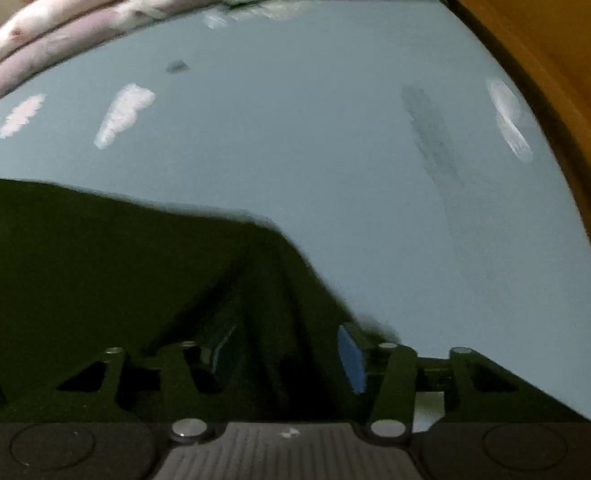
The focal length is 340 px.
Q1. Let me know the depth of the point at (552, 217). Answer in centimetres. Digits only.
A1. 24.8

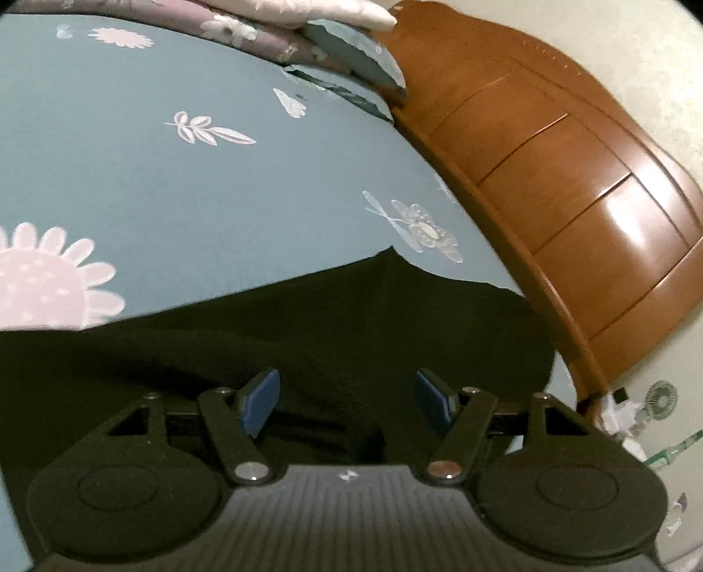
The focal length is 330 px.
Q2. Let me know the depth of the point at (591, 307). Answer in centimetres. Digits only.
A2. 60.7

